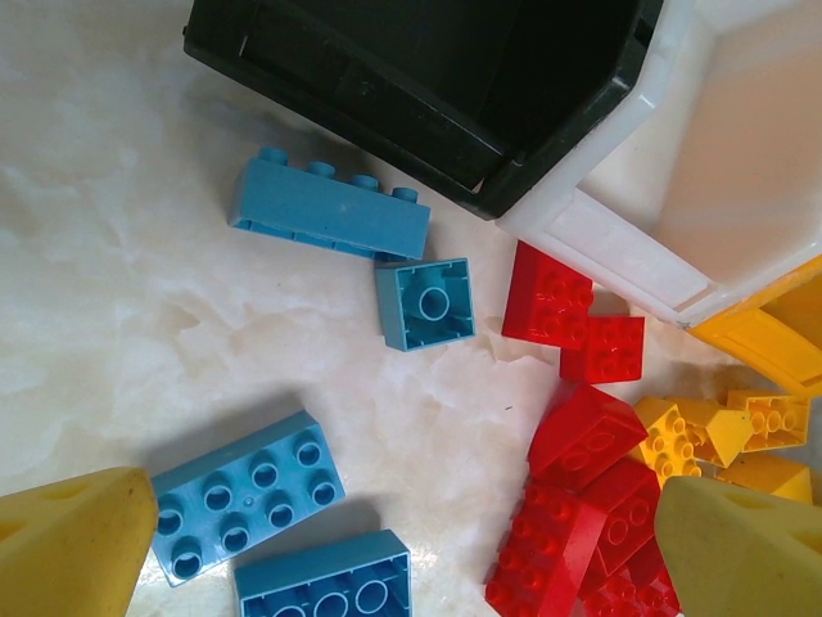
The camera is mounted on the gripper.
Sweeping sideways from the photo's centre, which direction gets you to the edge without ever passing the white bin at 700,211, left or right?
left
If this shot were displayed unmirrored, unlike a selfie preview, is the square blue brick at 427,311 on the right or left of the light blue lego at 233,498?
right
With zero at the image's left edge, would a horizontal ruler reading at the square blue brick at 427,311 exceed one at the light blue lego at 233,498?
yes
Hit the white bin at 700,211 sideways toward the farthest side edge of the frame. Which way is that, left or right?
left
